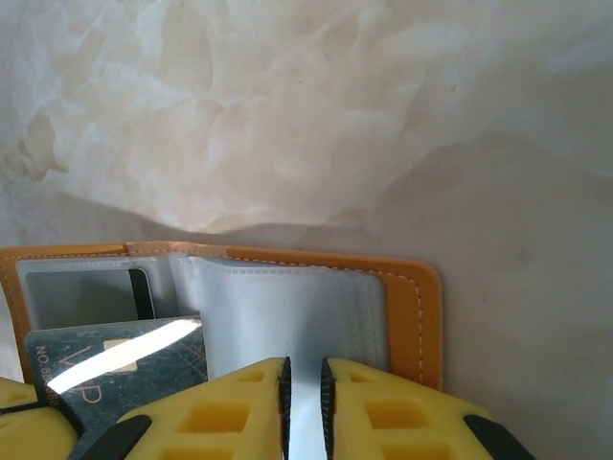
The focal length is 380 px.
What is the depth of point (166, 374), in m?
0.12
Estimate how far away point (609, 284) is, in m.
0.06
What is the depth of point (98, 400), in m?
0.12
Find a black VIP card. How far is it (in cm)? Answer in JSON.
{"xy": [101, 371], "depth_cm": 11.4}
